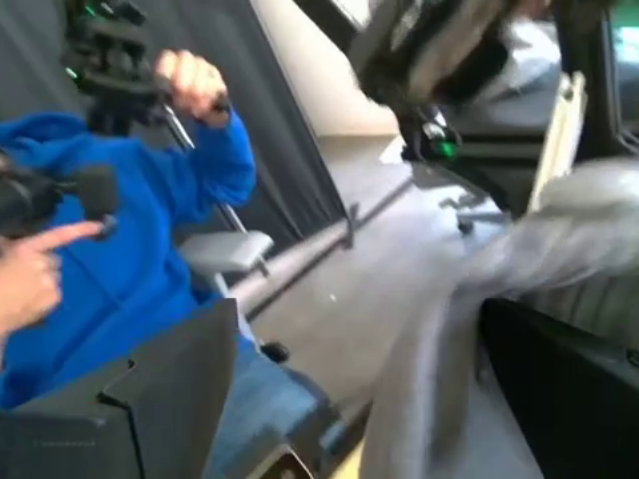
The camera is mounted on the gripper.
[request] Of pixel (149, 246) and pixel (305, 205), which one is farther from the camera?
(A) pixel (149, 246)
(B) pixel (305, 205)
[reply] (B)
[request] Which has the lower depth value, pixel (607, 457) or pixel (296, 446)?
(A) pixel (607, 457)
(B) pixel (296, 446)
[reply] (A)
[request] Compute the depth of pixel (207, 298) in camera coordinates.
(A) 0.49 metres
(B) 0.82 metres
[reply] (B)
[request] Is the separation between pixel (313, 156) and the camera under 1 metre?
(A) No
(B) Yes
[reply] (A)
